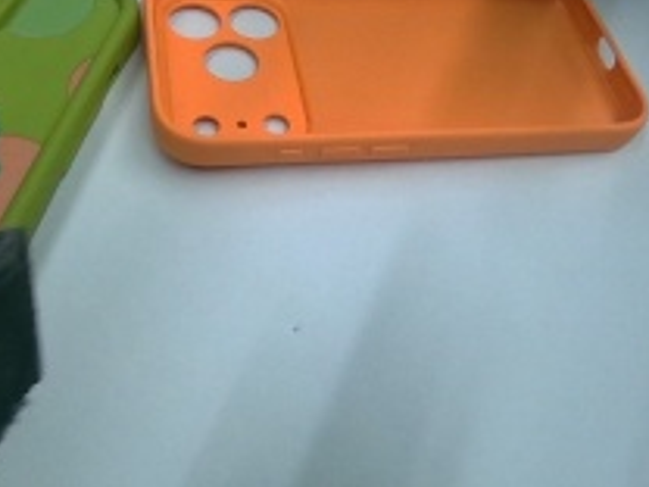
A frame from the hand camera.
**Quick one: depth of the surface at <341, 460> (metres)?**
About 0.154 m.

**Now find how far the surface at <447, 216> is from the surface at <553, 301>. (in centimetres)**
I'd say 3.6 cm.

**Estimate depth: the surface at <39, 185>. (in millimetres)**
Roughly 164 mm from the viewpoint.

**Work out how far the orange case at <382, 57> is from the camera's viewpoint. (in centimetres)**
I'd estimate 21.8 cm.

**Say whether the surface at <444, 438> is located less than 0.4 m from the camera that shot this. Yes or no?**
Yes.

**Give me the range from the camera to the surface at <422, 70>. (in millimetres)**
Estimated at 218 mm.

